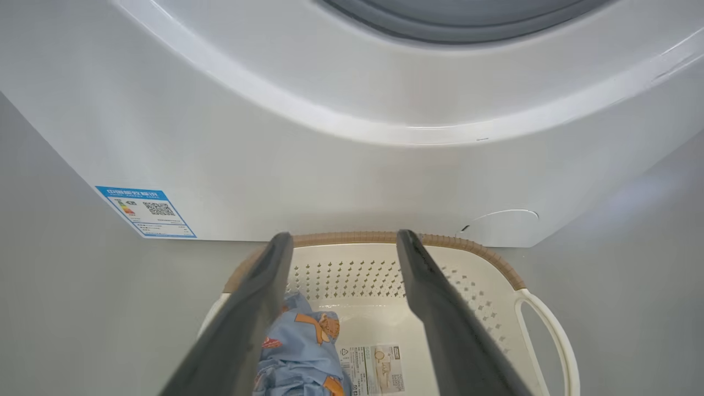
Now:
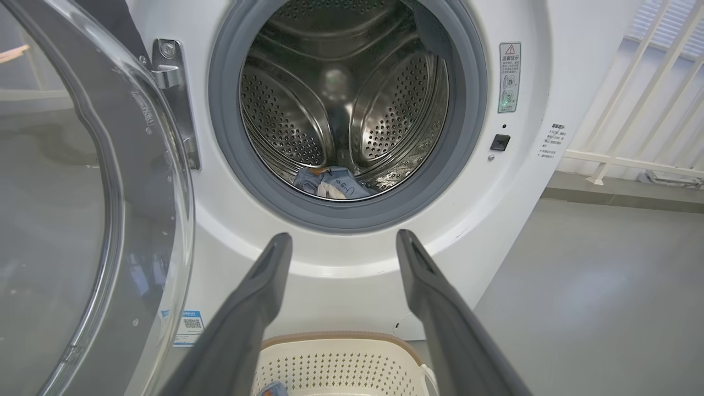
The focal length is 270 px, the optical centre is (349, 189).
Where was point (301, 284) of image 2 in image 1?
[330, 161]
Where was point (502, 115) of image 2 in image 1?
out of view
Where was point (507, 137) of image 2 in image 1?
out of view
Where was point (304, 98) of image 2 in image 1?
out of view
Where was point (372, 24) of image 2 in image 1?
out of view
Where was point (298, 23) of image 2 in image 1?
out of view
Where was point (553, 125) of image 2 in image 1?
out of view
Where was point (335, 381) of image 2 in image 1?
[374, 290]
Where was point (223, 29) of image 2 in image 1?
out of view
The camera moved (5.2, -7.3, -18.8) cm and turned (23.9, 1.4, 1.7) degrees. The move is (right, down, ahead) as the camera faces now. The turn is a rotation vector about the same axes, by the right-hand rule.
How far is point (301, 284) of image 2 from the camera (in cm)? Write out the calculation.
Same point in image 1: (330, 161)
Lens distortion: small
Without the rotation = (330, 161) rotated by (-23.9, -1.4, -1.7) degrees = (323, 277)
Disparity in x = 323 - 301 = 22 px
Pixels from centre = 323 - 349 = -26 px
Depth = (focal length * move right - pixels from centre * move ahead) / disparity = (270 * 5.2 - (-26) * (-18.8)) / 22 = (1404 - 488.8) / 22 = 915.2 / 22 = 41.6 cm
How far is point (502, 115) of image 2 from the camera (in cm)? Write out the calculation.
Same point in image 1: out of view, so can't triangulate
Depth ≈ 32.8 cm
